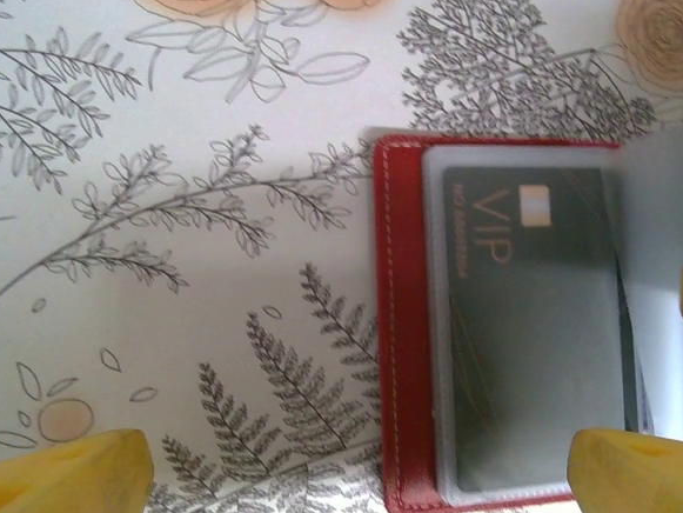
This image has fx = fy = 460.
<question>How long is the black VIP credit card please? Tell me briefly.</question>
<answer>It measures roughly 8.7 centimeters.</answer>
